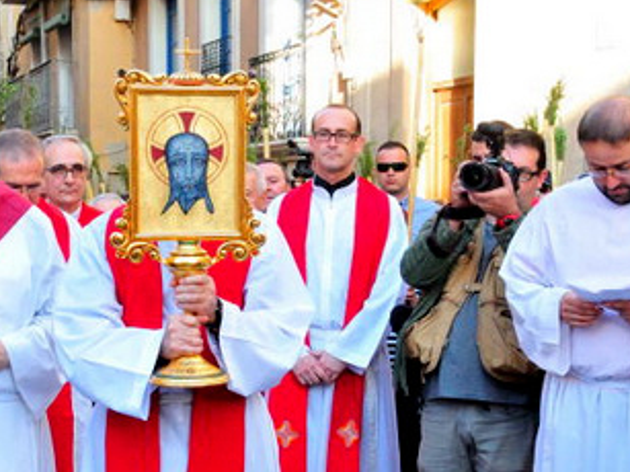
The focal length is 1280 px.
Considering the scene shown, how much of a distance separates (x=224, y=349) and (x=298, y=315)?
11.8 inches

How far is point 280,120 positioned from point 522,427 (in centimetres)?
1105

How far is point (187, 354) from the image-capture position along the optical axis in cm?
363

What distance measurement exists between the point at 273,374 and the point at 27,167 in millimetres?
2142

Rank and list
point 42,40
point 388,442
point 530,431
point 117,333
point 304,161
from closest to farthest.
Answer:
point 117,333 → point 530,431 → point 388,442 → point 304,161 → point 42,40

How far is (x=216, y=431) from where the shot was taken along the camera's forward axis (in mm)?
3813

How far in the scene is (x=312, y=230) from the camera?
5764 mm

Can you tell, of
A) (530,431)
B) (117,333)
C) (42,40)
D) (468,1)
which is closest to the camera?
(117,333)

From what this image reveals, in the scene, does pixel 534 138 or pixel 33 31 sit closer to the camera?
pixel 534 138

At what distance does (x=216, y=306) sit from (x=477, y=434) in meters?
1.50

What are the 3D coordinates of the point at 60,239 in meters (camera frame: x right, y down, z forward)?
(-1.06, 0.01, 5.31)

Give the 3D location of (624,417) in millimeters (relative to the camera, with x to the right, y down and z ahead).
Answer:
(1028, 603, 4230)

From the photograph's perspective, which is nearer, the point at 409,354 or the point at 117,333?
the point at 117,333

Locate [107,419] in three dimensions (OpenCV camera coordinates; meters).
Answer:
(-0.62, 0.55, 3.80)

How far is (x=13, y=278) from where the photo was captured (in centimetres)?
427

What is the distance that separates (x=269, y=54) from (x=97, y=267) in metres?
12.2

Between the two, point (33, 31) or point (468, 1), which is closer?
point (468, 1)

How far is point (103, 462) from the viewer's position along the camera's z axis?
380 centimetres

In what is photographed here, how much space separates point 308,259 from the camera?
571 centimetres

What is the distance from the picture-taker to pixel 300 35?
15758mm

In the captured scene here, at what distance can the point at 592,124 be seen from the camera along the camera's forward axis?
425cm

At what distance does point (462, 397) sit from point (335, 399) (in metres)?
0.91

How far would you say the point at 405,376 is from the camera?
5346 millimetres
